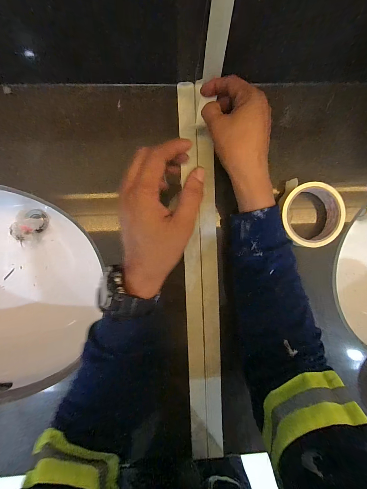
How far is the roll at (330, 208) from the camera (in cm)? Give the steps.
Edges: (311, 181), (311, 248)
Real size: about 9.9 cm
Size in pixels = 248 - 181 = 67 px
Focal length: about 210 px
Depth = focal length * real size / size in pixels = 210 * 9.9 / 67 = 31.0 cm
